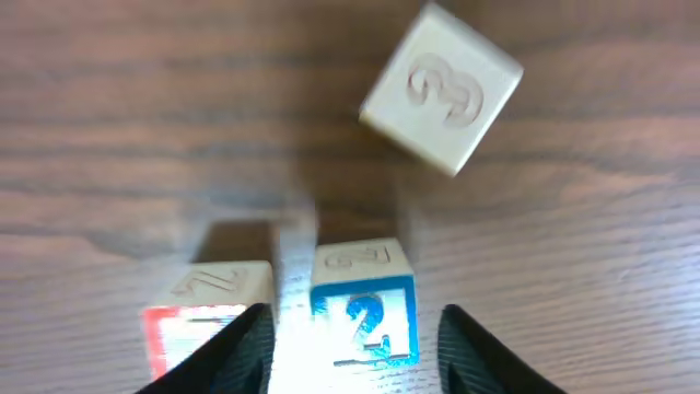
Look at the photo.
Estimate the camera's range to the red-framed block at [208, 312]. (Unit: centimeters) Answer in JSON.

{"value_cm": 9.7}

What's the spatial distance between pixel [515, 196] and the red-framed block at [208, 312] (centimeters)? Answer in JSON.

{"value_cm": 10.6}

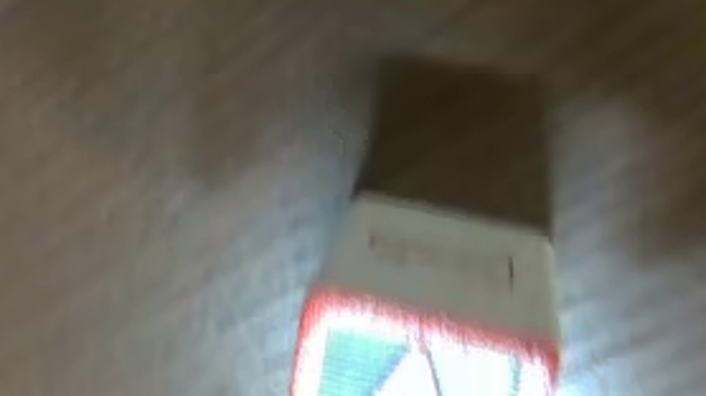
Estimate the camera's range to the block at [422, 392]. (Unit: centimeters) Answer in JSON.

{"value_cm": 9.3}

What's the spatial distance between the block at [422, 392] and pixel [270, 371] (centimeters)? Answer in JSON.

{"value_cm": 4.4}

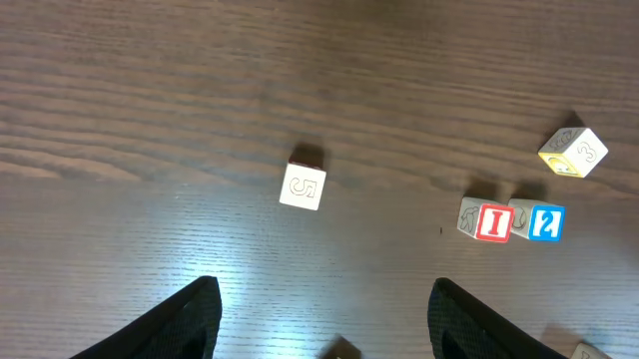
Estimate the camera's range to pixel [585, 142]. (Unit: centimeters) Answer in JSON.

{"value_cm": 26.0}

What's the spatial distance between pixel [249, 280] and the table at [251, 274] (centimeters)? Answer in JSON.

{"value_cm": 0.6}

